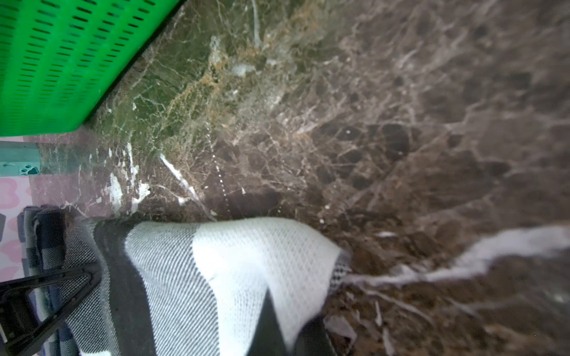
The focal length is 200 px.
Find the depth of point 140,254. 14.4 cm
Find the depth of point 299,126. 9.7 cm
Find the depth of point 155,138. 16.6 cm
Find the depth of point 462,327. 7.0 cm
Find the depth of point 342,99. 8.5 cm
